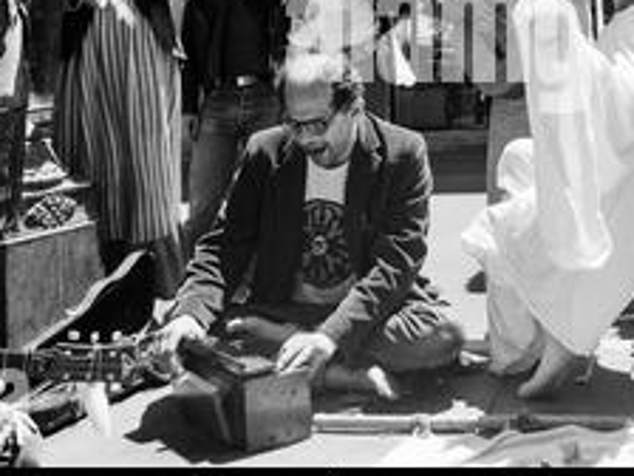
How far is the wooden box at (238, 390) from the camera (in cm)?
270.1
